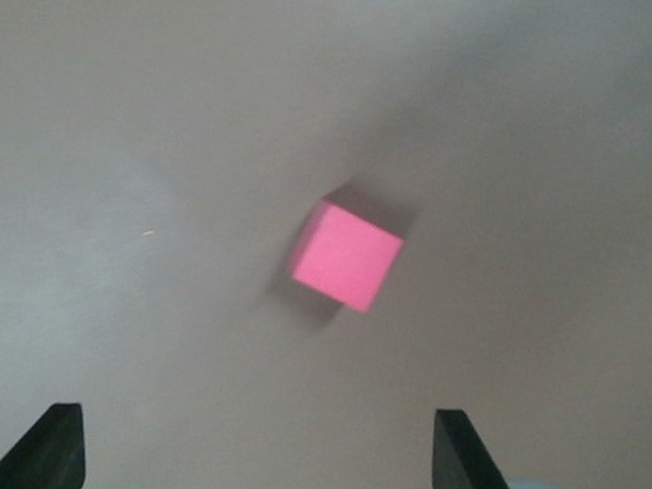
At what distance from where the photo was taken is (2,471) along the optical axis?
11.6 cm

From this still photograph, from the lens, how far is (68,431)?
0.462ft

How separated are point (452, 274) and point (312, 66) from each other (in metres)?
0.21

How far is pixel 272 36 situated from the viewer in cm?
45.9

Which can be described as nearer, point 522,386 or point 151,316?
point 151,316

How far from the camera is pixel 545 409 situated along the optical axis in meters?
0.53

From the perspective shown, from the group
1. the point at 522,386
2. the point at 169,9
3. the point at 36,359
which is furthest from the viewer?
the point at 522,386

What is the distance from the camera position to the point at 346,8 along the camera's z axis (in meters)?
0.46

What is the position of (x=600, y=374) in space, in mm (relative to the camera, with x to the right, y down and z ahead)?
(239, 113, 535)

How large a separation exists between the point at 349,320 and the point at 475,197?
5.74 inches

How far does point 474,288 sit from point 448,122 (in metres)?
0.14

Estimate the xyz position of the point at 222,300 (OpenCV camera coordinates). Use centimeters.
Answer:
(-8.5, 4.6, 48.7)

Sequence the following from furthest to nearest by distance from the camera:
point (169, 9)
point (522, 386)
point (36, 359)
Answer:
point (522, 386)
point (36, 359)
point (169, 9)

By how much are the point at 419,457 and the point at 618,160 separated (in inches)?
11.98

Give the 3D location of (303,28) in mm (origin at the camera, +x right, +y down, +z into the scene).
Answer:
(-18, -170, 461)

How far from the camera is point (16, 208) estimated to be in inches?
17.97

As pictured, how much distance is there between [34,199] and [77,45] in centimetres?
12.5

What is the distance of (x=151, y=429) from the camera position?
497 mm

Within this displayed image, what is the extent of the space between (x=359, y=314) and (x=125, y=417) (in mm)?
212

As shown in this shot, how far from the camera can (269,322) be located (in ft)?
1.62

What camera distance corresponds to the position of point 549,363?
528 millimetres

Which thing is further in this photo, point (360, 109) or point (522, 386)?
point (522, 386)
